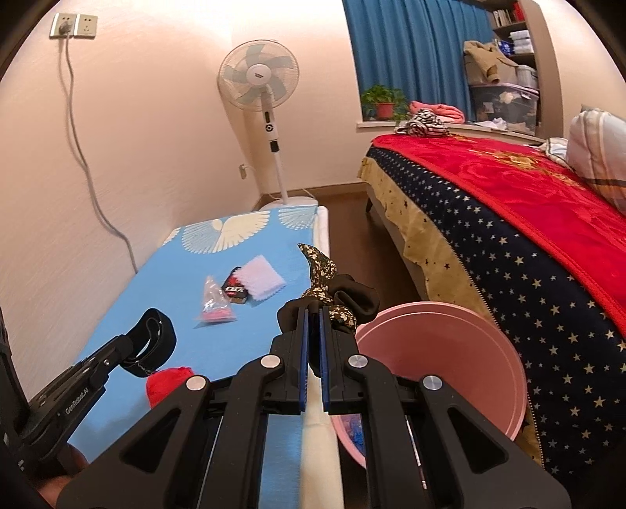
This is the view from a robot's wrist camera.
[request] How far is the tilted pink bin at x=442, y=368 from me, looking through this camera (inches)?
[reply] 13.1 inches
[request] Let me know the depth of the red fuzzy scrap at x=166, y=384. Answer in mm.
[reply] 217 millimetres
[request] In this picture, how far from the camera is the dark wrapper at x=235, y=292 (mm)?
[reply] 383 millimetres
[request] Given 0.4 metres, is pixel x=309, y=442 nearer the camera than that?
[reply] yes
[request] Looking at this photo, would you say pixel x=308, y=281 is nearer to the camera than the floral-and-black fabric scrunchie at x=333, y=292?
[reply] no
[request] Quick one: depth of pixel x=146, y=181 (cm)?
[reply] 54.3 centimetres
